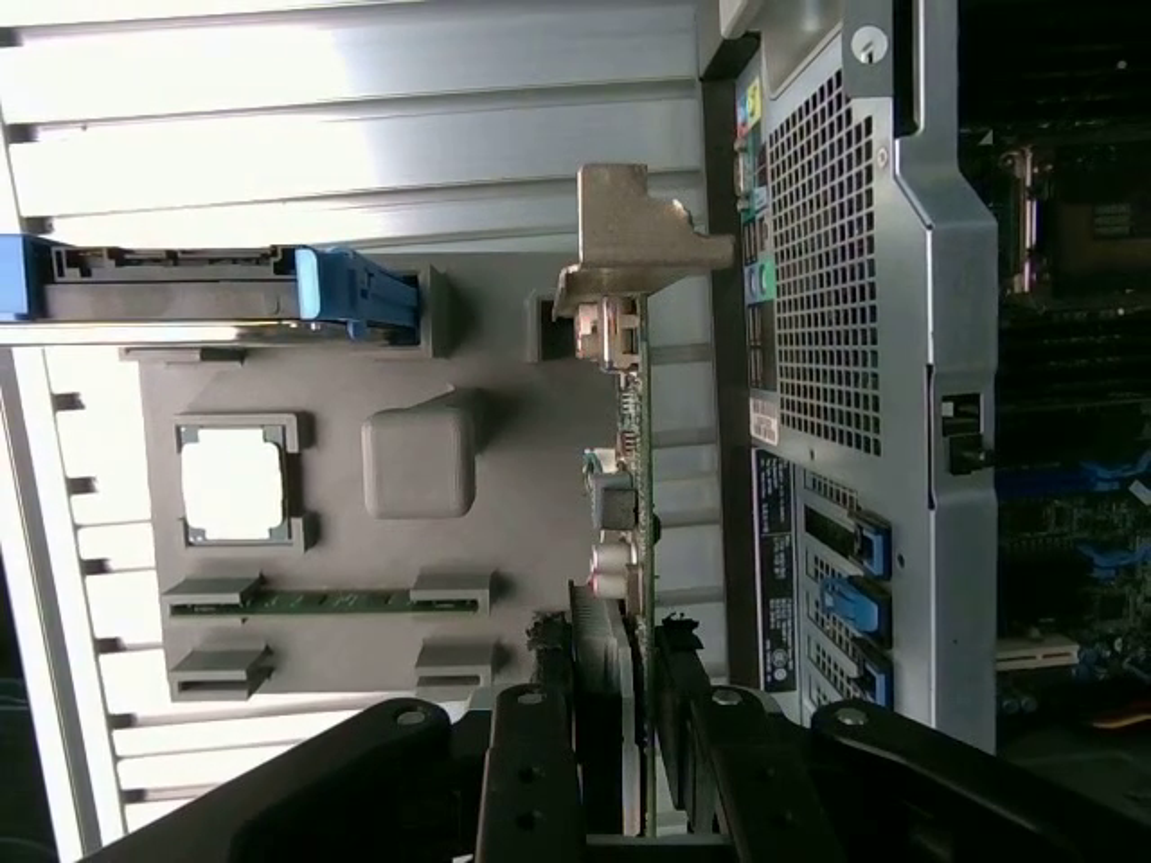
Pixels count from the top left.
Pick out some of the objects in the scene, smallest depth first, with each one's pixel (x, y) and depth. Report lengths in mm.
1. silver computer case: [882, 403], 194 mm
2. black blue-ended connector: [873, 534], 197 mm
3. black blue-ended connector: [874, 680], 205 mm
4. black blue-ended connector: [864, 606], 206 mm

